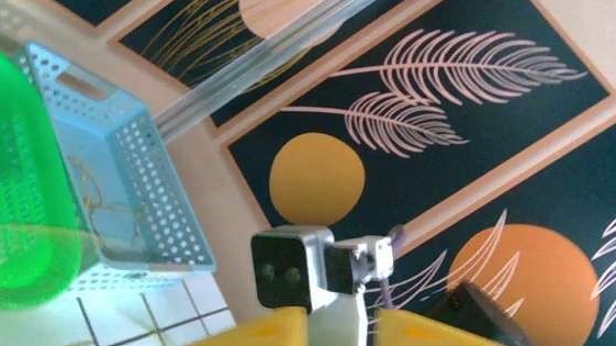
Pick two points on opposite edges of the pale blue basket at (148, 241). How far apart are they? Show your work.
Physical size ≈ 29.0 cm
Edges: (93, 74), (145, 289)
Apparent size = sqrt((145 - 93)^2 + (289 - 74)^2) = 221 px
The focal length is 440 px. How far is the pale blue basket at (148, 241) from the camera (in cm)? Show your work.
Distance = focal length * physical size / apparent size = 440 * 29.0 / 221 = 57.7 cm
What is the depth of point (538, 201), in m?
0.70
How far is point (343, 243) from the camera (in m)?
0.22
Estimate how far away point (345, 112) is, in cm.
80.4
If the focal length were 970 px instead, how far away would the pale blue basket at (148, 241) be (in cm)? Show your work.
Distance = focal length * physical size / apparent size = 970 * 29.0 / 221 = 127.3 cm
